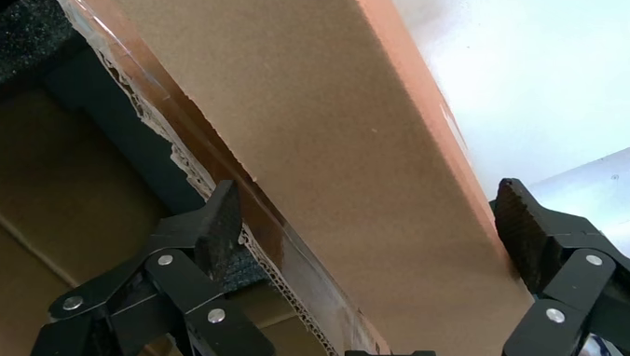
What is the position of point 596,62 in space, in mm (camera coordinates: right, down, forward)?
(252, -103, 345)

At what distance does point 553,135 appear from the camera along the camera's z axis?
1.251 ft

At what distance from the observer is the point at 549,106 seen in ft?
1.21

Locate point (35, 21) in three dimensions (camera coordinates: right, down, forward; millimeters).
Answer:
(-225, -126, 334)

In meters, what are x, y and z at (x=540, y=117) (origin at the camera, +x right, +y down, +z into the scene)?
(0.216, -0.057, 0.374)

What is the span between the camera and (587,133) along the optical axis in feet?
1.24

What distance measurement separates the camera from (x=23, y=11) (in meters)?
0.33

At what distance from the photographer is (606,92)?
1.170 ft

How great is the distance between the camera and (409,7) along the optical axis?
338mm

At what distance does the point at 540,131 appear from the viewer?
38.1 centimetres

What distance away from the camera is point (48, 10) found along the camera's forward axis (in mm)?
331

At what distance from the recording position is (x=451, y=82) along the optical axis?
0.37m
